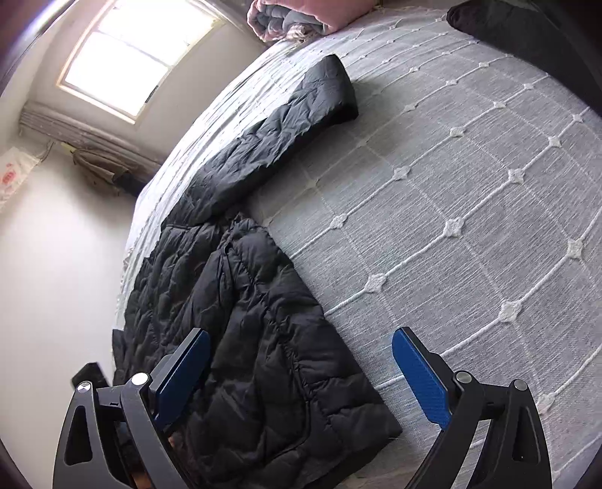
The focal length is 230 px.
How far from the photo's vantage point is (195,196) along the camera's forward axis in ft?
1.21

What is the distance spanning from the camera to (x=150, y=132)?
1.75m

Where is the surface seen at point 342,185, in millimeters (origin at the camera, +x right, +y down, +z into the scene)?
(44, -79, 225)

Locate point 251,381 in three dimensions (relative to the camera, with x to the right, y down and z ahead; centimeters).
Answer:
(-4.0, 9.8, 16.9)

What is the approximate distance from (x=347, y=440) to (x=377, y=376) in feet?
0.17

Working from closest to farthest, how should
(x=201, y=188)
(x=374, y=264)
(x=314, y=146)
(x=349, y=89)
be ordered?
(x=374, y=264) → (x=349, y=89) → (x=314, y=146) → (x=201, y=188)

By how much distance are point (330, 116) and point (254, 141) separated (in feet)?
0.47

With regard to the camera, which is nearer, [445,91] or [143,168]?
[445,91]

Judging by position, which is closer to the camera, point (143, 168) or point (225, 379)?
point (225, 379)

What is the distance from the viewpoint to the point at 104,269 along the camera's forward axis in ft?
4.42

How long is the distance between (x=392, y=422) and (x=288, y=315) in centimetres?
10.9

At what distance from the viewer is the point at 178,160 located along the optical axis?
919mm

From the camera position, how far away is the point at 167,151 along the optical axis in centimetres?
199.0

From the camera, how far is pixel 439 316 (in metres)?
0.13

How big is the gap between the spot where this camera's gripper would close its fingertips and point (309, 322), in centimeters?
3.5

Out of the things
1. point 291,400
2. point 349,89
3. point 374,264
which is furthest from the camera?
point 349,89

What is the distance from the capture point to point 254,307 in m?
0.19

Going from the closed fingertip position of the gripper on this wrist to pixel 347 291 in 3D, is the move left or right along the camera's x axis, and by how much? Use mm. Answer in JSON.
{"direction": "right", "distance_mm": 37}

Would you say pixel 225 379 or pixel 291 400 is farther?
pixel 225 379

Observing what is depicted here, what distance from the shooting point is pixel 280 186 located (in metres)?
0.28

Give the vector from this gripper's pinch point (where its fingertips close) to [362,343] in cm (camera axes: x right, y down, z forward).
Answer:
(4.5, 2.3, 2.9)

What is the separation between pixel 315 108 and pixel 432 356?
0.895ft

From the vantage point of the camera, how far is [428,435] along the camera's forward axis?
102 millimetres

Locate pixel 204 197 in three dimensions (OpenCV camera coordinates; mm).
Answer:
(-155, -105, 341)

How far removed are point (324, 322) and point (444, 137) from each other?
0.20 metres

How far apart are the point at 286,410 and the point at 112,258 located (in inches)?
80.81

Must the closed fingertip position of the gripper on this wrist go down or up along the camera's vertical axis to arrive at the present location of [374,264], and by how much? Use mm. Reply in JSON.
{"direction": "up", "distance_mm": 35}
